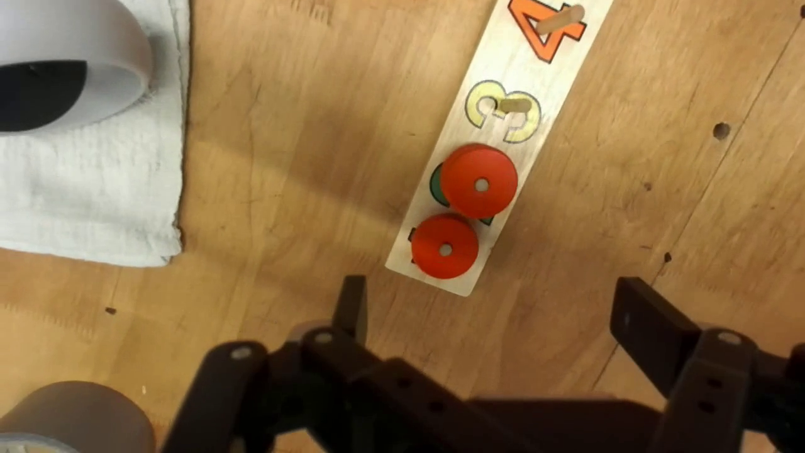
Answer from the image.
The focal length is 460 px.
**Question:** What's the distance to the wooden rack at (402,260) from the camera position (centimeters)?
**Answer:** It's roughly 26.8 centimeters from the lens.

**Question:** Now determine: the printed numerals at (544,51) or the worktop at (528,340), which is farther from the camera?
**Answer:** The worktop is further.

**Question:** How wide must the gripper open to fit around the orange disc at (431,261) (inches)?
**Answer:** Something like 1.4 inches.

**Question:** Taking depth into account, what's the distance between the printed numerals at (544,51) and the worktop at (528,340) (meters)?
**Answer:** 0.171 meters

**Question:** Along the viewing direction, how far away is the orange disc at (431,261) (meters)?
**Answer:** The orange disc at (431,261) sits about 0.252 meters away.

